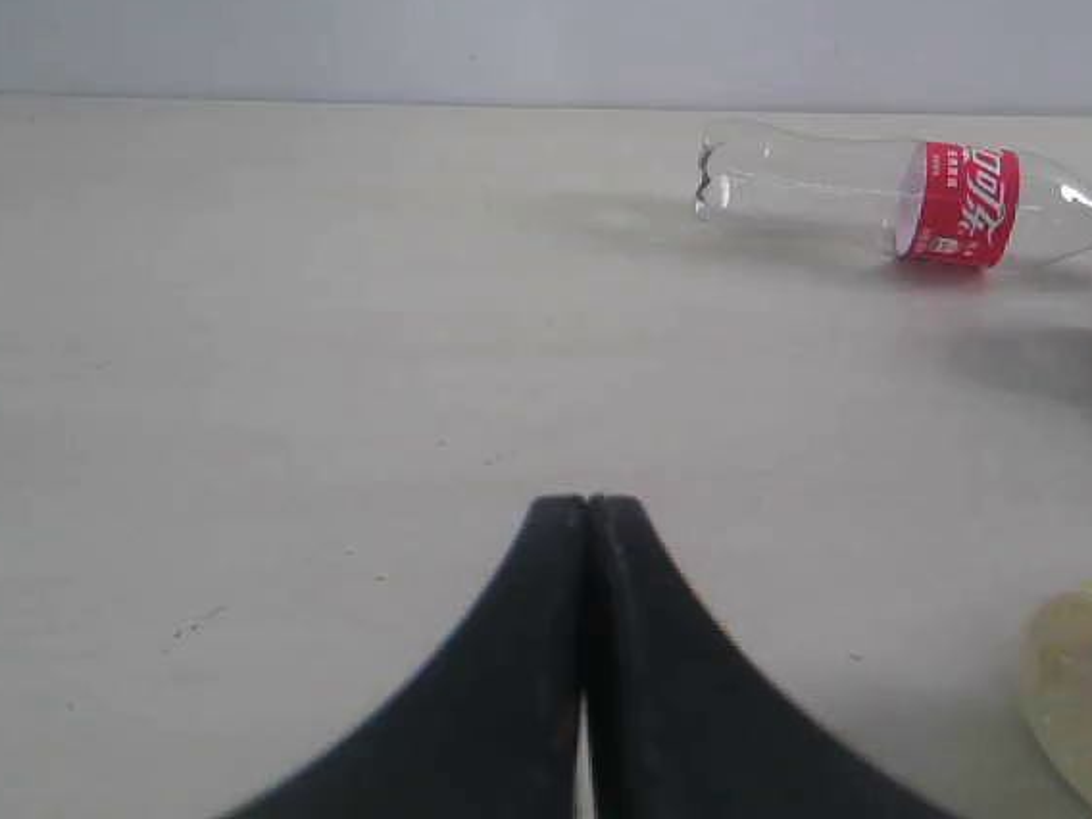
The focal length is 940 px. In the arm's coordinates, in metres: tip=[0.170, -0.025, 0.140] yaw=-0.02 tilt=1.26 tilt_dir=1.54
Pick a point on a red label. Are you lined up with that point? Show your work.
Red label: pixel (966, 222)
Spot straight below the gripper: below the image
Gap right in the image ≈ 0.197 m
Gap up in the image ≈ 0.330 m
Image right, in the arm's axes = (cos(yaw), sin(yaw)) = (cos(-0.02), sin(-0.02)) = (1.000, -0.020)
Image up, in the arm's axes = (-sin(yaw), cos(yaw)) = (0.020, 1.000)
Move = gap right * image right + gap up * image up = 0.197 * (1.000, -0.020) + 0.330 * (0.020, 1.000) = (0.204, 0.326) m
New position = tip + move = (0.170, -0.025) + (0.204, 0.326) = (0.374, 0.301) m
Length of the move = sqrt(0.204^2 + 0.326^2) = 0.385 m
Lined up (within 0.02 m)? 0.385 >= 0.02, so no
